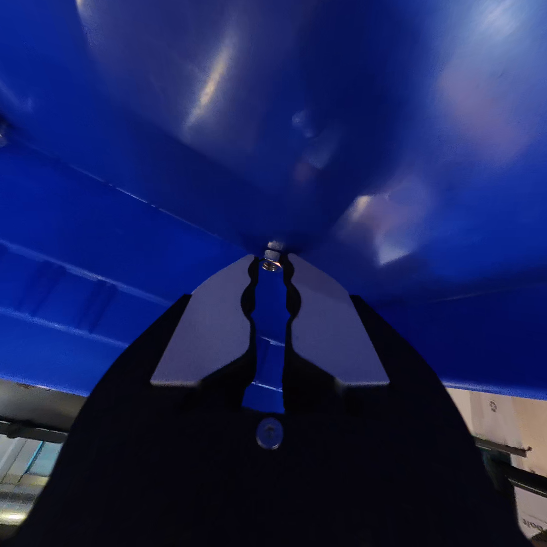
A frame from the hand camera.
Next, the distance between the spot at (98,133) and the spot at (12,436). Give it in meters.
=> Around 3.80 m
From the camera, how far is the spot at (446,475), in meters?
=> Around 0.04 m
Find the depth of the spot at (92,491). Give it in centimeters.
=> Around 4 cm
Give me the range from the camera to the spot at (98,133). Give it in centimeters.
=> Around 10 cm
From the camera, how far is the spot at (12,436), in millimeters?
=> Around 2321 mm
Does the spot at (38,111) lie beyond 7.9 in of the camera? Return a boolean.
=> False
